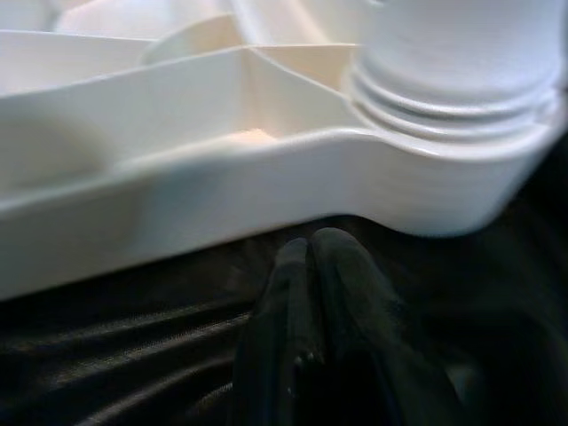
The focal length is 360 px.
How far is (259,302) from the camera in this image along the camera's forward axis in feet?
0.24

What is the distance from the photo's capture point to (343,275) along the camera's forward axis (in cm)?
7.1

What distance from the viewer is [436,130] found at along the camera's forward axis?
9.4 centimetres

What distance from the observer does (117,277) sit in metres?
0.12

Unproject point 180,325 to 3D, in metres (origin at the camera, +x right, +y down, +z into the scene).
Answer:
(-0.032, 0.036, 0.111)

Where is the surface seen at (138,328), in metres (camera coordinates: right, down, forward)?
(-0.046, 0.038, 0.112)

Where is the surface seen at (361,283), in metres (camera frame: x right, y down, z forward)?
(0.015, 0.014, 0.067)

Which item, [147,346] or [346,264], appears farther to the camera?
[147,346]

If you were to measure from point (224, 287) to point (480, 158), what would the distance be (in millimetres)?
84

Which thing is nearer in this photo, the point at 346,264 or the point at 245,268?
the point at 346,264

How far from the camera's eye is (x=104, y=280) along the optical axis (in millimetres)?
123

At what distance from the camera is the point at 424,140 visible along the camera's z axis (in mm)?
95

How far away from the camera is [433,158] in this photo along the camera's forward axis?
3.71 inches

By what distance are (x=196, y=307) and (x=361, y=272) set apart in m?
0.06

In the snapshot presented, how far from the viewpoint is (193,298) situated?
4.57 inches

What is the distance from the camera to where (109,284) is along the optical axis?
122mm

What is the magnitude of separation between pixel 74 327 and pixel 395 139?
4.50 inches

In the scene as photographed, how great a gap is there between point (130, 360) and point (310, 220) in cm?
7.5

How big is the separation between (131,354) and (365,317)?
8.2 cm
